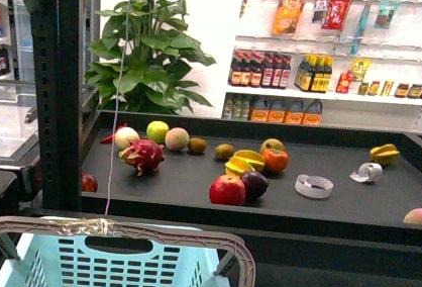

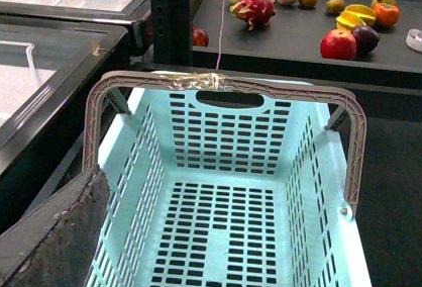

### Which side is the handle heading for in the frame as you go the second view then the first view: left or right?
Left

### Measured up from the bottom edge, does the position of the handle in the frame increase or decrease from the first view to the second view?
Increase

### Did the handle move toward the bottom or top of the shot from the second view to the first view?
Bottom

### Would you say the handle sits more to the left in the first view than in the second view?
Yes

